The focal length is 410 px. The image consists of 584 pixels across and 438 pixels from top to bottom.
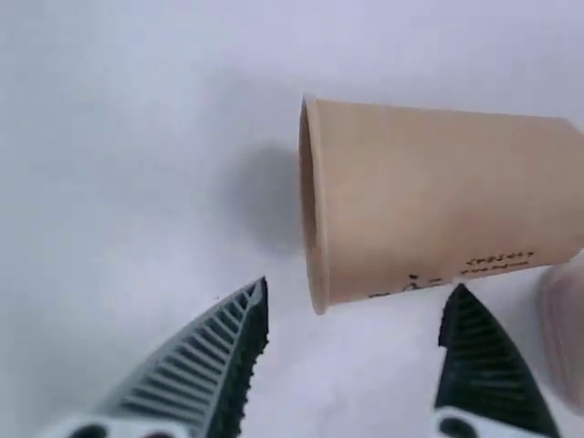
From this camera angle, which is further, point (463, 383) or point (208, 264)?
point (208, 264)

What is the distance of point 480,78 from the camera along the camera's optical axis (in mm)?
171

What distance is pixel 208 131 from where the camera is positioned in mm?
183

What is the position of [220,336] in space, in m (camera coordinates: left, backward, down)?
(0.018, -0.102, 0.029)

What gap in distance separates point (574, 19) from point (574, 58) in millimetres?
16

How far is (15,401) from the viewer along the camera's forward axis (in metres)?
0.205

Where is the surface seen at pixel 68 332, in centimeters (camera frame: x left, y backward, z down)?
(10.7, -19.8, 5.4)

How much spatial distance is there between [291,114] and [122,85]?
3.02 inches

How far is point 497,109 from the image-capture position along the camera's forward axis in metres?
0.172

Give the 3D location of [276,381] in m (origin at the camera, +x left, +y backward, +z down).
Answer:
(0.008, -0.192, 0.075)

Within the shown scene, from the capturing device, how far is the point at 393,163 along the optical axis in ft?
0.363

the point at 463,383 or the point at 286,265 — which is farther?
the point at 286,265

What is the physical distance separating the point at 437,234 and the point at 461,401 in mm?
45

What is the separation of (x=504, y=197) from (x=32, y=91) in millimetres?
199

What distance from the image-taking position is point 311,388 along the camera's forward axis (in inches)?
7.51

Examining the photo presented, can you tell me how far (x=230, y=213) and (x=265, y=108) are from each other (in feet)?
0.161

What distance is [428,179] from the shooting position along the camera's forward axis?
11.1 cm

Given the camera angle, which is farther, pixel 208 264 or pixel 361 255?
pixel 208 264

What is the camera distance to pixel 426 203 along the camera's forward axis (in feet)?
0.363

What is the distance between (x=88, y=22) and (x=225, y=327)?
15.7 centimetres

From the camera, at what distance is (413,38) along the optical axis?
6.78 inches
